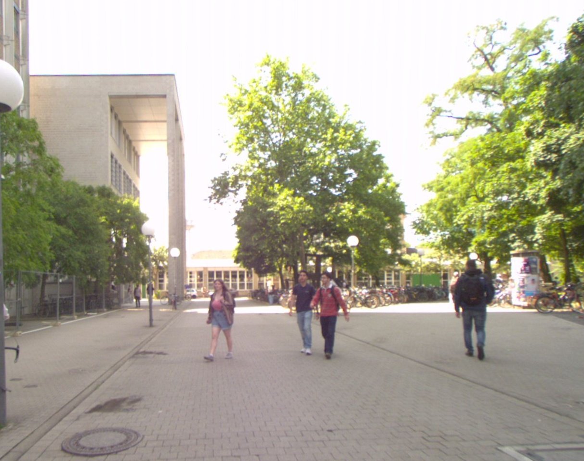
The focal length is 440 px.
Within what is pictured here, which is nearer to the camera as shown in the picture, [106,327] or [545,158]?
[106,327]

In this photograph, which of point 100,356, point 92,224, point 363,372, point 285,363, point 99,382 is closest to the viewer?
point 99,382

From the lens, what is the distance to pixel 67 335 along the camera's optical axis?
1284 centimetres

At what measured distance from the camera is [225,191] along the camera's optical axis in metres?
33.6

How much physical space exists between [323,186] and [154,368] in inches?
1115

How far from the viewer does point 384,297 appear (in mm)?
24962

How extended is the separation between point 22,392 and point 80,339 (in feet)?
21.7

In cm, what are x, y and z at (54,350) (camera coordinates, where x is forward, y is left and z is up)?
(983, 594, -295)

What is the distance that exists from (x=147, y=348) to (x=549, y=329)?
418 inches

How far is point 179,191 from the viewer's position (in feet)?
135

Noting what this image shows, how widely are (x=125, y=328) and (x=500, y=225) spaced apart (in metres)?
21.4

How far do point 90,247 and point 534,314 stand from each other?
19.1 metres

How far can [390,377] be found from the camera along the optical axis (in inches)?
288

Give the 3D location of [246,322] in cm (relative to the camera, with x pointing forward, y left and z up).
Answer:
(1741, 195, -372)

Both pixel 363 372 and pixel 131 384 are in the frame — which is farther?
pixel 363 372

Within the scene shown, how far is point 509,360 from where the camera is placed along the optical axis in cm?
857

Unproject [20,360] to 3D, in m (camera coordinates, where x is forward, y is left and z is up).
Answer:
(8.47, 5.94, -2.80)

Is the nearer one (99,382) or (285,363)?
(99,382)

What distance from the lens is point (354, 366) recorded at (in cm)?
824

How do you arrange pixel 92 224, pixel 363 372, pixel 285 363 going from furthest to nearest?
pixel 92 224
pixel 285 363
pixel 363 372

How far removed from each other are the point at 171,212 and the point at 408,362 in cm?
2956

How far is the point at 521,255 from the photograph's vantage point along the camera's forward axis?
2053cm

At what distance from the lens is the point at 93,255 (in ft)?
67.1
